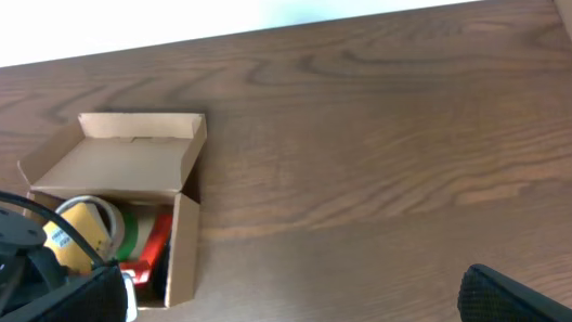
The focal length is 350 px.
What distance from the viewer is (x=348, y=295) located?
49.0cm

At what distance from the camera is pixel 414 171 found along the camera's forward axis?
1.768 feet

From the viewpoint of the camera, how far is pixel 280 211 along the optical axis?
527 millimetres

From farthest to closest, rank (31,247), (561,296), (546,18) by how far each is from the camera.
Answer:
(546,18), (561,296), (31,247)

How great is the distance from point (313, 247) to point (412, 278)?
0.15 metres

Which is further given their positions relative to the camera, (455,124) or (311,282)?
(455,124)

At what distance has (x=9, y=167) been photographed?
561mm

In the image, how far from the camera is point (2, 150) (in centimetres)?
57.1

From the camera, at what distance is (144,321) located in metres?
0.49

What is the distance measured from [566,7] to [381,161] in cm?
43.7

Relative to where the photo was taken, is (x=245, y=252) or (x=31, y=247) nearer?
(x=31, y=247)

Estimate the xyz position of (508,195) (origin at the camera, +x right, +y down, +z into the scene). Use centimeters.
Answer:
(33.8, 5.3, 52.4)

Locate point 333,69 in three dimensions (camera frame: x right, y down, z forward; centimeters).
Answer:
(8.0, -15.4, 59.4)

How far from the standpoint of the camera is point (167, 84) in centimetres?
59.6

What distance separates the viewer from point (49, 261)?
30.4cm

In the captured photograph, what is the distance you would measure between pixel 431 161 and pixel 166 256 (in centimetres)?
42.0

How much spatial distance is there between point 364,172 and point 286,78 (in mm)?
204

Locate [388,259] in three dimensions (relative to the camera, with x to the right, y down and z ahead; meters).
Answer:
(0.148, 0.142, 0.503)

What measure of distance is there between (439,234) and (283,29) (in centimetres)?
42.4

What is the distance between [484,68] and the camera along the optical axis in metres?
0.59

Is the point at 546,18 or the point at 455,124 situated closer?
the point at 455,124

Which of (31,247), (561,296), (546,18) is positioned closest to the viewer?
(31,247)

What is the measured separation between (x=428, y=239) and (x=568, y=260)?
0.20 metres
